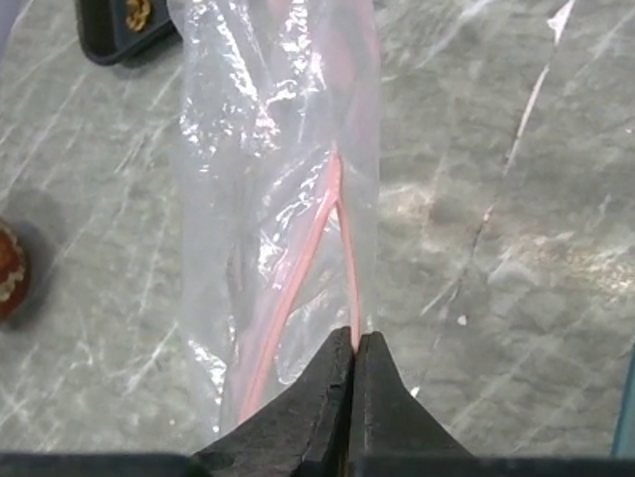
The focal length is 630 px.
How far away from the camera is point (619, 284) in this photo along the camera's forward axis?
0.902 ft

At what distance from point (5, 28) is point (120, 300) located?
338 millimetres

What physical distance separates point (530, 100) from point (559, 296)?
10.3 centimetres

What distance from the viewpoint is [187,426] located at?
405 mm

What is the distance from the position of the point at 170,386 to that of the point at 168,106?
20.0 cm

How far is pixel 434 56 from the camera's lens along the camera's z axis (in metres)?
0.35

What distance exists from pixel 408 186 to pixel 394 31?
3.79 inches

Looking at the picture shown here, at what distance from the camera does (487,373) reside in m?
0.30

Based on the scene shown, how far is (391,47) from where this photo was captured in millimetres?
371

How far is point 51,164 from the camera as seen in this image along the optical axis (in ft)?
1.77

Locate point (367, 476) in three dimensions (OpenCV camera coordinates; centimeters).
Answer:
(0.3, 1.3, 3.3)

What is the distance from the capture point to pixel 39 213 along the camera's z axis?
537mm

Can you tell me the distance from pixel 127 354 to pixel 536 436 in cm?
28.8

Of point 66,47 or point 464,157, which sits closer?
point 464,157

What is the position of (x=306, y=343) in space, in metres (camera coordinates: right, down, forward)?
(-0.002, 0.023, 0.136)

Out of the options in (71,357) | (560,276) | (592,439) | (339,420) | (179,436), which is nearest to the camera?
(339,420)

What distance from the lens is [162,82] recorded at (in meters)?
0.48

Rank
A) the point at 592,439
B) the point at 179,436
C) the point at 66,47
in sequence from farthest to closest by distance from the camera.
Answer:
1. the point at 66,47
2. the point at 179,436
3. the point at 592,439

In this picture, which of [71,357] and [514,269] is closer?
[514,269]

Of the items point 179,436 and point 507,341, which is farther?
point 179,436

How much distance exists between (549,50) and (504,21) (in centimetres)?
3.2

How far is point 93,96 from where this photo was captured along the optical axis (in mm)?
524

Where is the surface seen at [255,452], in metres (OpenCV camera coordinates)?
(-0.008, 0.027, 0.079)
